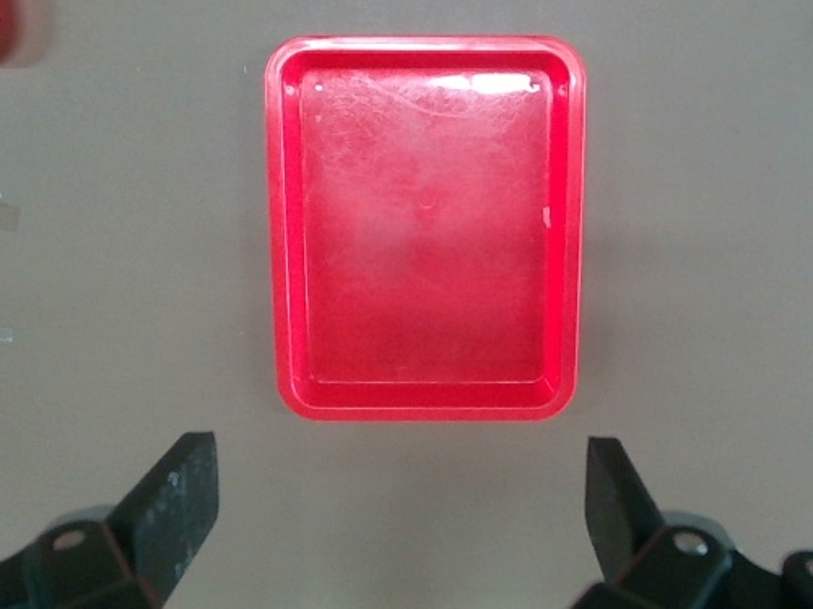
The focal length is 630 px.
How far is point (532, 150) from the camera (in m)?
0.551
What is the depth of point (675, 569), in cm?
9.9
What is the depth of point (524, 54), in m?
0.523
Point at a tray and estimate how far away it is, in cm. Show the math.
Pixel: (425, 155)
Opposite edges: (425, 38), (425, 419)
Size in pixels = 419 - 38 = 381 px
Physical size ≈ 33.0 cm
Distance from the camera = focal length * physical size / size in pixels = 630 * 33.0 / 381 = 54.6 cm
